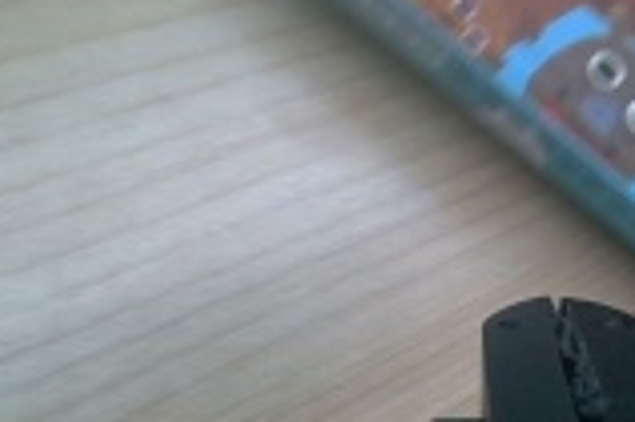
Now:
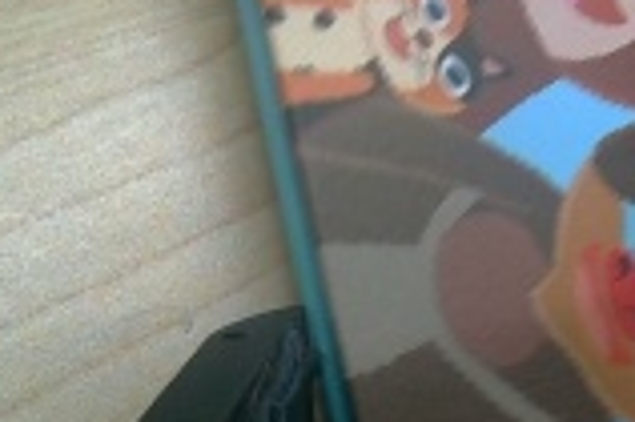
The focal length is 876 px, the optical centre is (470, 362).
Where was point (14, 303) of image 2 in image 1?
out of view
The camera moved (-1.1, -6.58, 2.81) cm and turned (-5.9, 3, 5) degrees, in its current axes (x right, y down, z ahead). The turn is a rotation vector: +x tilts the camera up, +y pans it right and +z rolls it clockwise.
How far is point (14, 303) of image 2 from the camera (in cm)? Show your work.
In image 1: out of view, so can't triangulate
Depth by eye ≈ 9.6 cm
